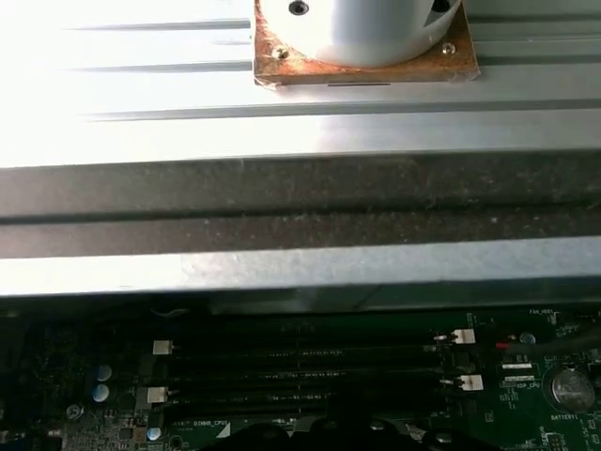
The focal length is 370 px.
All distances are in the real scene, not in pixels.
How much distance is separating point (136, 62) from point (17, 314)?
0.657ft

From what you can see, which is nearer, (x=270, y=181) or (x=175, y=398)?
(x=270, y=181)

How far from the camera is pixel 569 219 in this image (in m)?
0.05

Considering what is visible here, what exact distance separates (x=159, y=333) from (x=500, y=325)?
0.584 ft

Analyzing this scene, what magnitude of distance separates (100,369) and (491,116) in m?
0.29

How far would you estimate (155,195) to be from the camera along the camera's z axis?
52 mm

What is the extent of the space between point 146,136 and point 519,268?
252 millimetres

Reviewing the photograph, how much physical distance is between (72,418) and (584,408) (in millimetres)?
246

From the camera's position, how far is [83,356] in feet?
0.61

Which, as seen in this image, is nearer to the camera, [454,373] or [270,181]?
[270,181]

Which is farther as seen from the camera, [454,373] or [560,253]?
[454,373]

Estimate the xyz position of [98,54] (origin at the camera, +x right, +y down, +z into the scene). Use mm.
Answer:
(-151, -131, 274)

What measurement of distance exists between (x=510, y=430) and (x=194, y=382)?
0.15 metres

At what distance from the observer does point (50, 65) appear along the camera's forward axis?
271 mm

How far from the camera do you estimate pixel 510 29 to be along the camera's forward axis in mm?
284

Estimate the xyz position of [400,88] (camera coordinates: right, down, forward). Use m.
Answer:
(0.071, -0.101, 0.265)

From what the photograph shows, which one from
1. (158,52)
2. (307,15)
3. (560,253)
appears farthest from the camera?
(158,52)

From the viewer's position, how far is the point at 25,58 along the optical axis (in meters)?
0.27

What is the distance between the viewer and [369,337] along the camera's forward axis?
190 mm

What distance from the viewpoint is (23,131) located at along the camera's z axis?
0.25 meters

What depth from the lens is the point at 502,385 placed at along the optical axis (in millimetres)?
185

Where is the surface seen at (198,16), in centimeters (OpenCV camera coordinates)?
(-8.0, -16.7, 28.7)

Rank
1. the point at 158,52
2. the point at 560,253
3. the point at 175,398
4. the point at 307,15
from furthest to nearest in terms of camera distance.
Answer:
the point at 158,52
the point at 307,15
the point at 175,398
the point at 560,253
